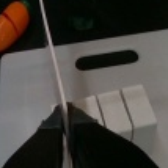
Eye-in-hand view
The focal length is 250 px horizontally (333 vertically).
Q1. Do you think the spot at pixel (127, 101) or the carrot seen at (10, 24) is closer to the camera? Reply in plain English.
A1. Checking the spot at pixel (127, 101) against the carrot seen at (10, 24), the one with less depth is the spot at pixel (127, 101).

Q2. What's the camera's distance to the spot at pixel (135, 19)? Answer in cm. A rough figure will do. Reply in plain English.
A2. In camera coordinates, the spot at pixel (135, 19) has a depth of 42 centimetres.

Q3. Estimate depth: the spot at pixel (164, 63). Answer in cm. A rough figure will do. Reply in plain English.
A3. In camera coordinates, the spot at pixel (164, 63) has a depth of 35 centimetres.

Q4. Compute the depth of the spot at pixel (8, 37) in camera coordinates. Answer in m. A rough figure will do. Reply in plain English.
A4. Measured from the camera, the spot at pixel (8, 37) is 0.38 metres away.

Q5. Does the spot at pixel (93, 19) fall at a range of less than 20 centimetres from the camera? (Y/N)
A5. N

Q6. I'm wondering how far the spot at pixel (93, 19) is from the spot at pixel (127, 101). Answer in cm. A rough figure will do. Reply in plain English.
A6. The real-world distance between the spot at pixel (127, 101) and the spot at pixel (93, 19) is approximately 20 centimetres.

